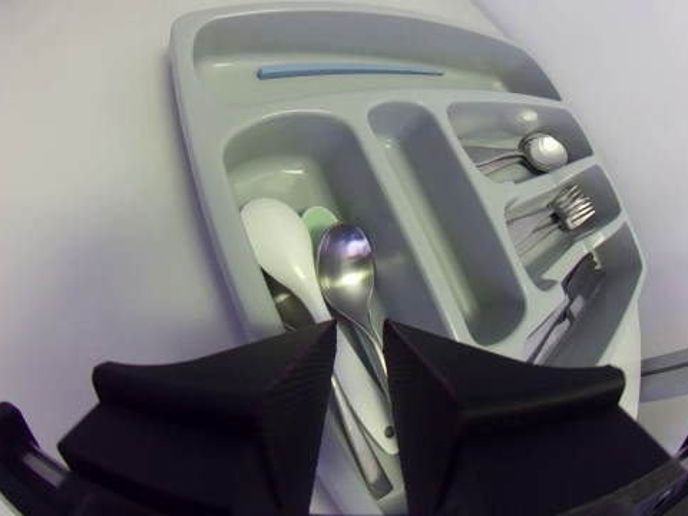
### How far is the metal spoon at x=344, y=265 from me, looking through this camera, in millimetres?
It's about 133 millimetres away.

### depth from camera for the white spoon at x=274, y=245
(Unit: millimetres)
Somewhere near 124 millimetres.

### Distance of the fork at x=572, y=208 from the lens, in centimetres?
Close to 26.0 centimetres.

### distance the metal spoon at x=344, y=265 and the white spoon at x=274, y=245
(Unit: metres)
About 0.030 metres apart.

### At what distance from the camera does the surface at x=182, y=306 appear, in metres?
It's roughly 0.121 metres from the lens.

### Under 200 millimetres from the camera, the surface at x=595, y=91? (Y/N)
N

